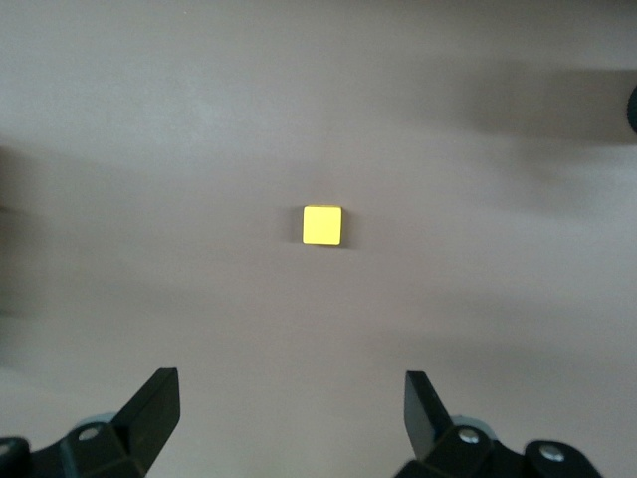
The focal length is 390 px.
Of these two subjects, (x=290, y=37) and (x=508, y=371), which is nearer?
(x=290, y=37)

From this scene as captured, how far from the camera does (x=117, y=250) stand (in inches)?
23.16

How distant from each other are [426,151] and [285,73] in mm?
225

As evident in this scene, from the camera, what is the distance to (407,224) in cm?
54.8

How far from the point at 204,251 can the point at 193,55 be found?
28.1cm

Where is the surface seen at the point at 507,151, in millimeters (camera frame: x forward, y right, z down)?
(524, 255, -121)

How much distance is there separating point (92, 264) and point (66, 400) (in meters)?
0.239

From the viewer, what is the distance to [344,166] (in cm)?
54.5

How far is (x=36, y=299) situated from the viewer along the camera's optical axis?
2.002 feet

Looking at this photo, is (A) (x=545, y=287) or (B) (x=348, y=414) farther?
(B) (x=348, y=414)

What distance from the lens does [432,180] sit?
1.764 ft

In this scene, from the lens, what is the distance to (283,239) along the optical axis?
0.566 metres

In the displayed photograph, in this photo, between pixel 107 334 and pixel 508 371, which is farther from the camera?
pixel 107 334

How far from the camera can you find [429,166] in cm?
53.6

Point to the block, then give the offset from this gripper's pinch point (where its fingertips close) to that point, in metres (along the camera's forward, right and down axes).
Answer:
(320,225), offset (0.345, 0.011, -0.079)

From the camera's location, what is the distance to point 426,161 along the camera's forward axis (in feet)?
1.755

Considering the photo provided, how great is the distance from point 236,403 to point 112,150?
0.430m

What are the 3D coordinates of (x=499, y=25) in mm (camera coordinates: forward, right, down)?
(505, 236, -285)
